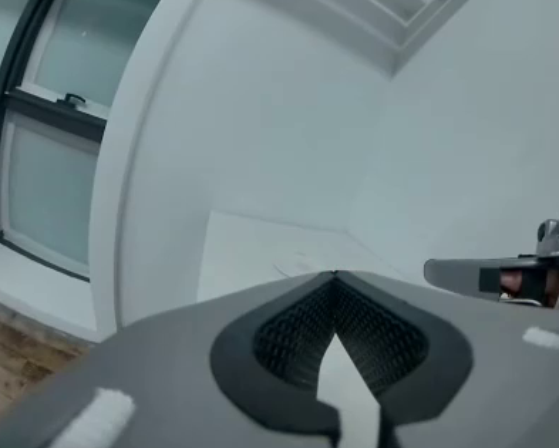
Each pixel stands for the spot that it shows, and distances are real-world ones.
Next, the distance between the point at column 189, row 27 and the point at column 490, row 140. No need to be exact. Use a full sentence.
The point at column 189, row 27 and the point at column 490, row 140 sit about 1.09 meters from each other.

I need to know if the point at column 464, row 141 is closer than 1 meter to the camera.
Yes

For this image, is the camera closer to the point at column 371, row 88 or not, when compared with the point at column 490, row 140?
No

please estimate depth for the point at column 233, row 80
No need to be exact. Use a full sentence.
The point at column 233, row 80 is at a depth of 0.69 meters.

Tell me how far into the scene the point at column 367, row 33 sits, measured from the camera. No need to be exact. Use a full sentence.
The point at column 367, row 33 has a depth from the camera of 0.69 meters.

